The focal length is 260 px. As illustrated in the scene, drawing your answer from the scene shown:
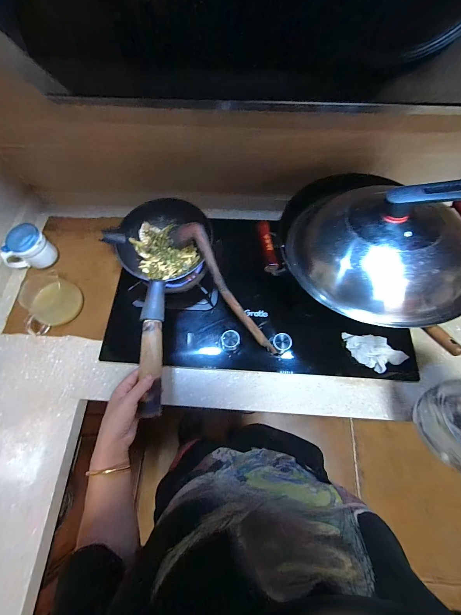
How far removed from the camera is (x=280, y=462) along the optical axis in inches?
14.61

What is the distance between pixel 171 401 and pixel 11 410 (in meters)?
0.376

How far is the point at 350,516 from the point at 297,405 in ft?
1.082

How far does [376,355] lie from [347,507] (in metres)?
0.407

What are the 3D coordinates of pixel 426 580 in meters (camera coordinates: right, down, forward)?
(0.810, 1.128, 1.088)

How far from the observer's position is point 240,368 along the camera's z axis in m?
0.650

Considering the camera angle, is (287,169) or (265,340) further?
(287,169)

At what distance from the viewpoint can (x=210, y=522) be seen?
242mm

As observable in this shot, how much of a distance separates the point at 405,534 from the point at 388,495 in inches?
5.69

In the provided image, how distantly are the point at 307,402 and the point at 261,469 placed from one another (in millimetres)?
299

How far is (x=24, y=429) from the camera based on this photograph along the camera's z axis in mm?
592

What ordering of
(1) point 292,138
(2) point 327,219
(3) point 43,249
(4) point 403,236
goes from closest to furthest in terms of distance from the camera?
(4) point 403,236 → (2) point 327,219 → (3) point 43,249 → (1) point 292,138

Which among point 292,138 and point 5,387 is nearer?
point 5,387

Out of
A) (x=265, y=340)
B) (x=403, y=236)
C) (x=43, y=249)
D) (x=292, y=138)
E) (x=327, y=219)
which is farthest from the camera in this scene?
(x=292, y=138)

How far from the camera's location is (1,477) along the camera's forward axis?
557 millimetres

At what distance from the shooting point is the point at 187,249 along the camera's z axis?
649 millimetres

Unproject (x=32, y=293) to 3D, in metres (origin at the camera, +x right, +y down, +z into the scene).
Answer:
(-0.487, -0.034, 0.644)

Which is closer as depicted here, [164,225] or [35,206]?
[164,225]

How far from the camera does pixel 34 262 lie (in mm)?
713

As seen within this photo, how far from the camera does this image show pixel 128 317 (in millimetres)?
683

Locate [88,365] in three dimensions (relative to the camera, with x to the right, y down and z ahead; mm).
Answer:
(-350, 144, 646)

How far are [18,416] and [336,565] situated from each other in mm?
696

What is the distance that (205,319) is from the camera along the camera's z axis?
0.677 m
